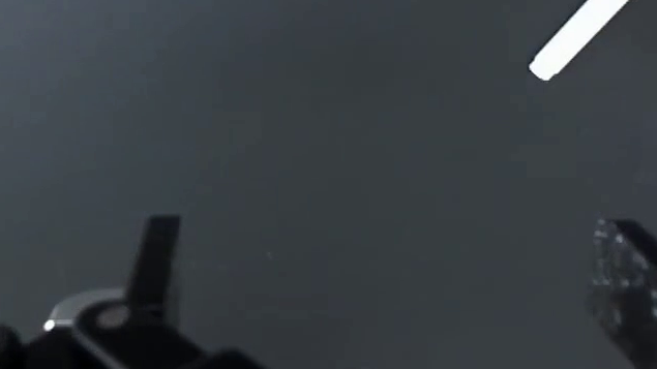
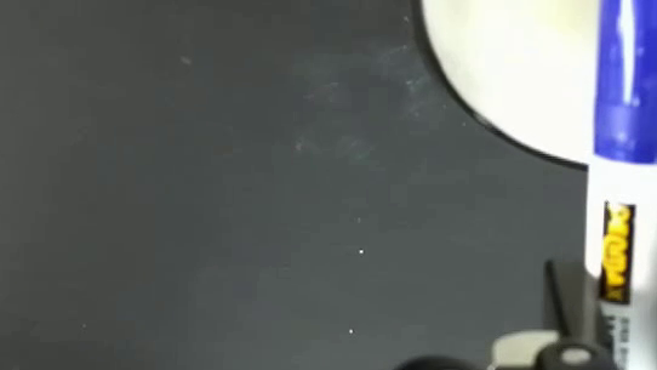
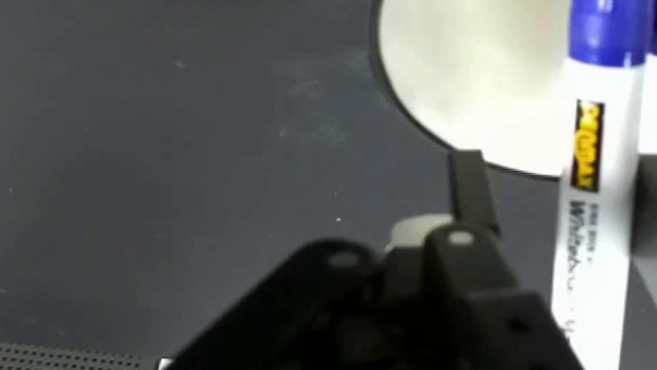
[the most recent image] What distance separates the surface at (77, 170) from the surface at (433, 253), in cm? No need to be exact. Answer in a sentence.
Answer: My estimate is 30 centimetres.
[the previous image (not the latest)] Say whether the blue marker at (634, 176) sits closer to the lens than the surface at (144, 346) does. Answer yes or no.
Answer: yes
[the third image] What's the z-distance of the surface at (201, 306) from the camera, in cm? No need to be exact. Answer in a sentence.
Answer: It's 50 centimetres away.
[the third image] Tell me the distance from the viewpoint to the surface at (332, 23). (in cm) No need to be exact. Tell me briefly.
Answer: Close to 29 centimetres.
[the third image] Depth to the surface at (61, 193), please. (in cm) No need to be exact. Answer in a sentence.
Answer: The depth is 41 centimetres.
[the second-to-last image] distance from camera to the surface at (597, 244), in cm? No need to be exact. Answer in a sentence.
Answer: I'd say 15 centimetres.
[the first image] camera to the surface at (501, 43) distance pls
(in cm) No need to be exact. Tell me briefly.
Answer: Approximately 48 centimetres.
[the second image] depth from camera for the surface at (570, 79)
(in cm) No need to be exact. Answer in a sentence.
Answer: The camera is 18 centimetres from the surface at (570, 79).
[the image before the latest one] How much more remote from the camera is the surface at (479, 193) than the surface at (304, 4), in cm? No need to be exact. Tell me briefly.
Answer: Just about 6 centimetres.
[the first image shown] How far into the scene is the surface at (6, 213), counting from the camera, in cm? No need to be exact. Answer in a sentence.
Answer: It's roughly 56 centimetres from the lens.
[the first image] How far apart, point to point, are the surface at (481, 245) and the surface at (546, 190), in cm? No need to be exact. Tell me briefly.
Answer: About 6 centimetres, straight-line.
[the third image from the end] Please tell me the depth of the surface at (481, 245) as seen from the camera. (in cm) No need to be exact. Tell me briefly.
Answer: Somewhere near 56 centimetres.
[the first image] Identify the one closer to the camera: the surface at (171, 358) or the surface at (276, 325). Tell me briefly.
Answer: the surface at (171, 358)
